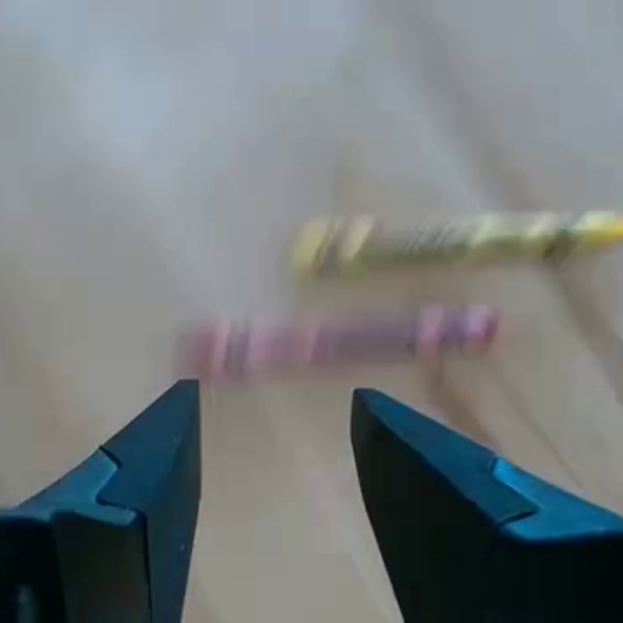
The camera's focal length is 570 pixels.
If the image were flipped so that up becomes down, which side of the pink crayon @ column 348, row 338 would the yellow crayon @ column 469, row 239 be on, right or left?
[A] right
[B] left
[A] right

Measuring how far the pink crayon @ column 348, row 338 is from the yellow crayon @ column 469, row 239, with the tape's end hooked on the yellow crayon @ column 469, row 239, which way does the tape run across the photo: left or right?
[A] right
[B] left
[B] left

